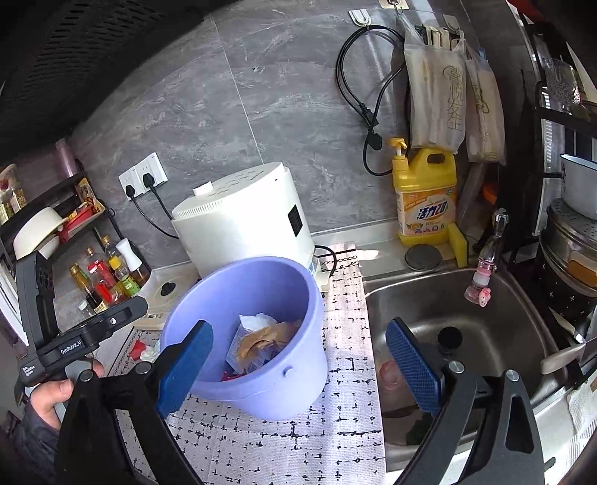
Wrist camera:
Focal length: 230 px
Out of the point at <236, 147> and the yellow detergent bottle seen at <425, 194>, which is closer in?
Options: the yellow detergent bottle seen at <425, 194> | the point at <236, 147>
the yellow detergent bottle seen at <425, 194>
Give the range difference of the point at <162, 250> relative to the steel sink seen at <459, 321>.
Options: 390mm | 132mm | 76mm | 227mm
227mm
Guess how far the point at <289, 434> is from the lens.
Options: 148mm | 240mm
240mm
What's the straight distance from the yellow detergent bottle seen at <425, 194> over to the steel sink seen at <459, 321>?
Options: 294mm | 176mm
294mm
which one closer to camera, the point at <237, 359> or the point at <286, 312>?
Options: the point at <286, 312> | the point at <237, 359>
the point at <237, 359>
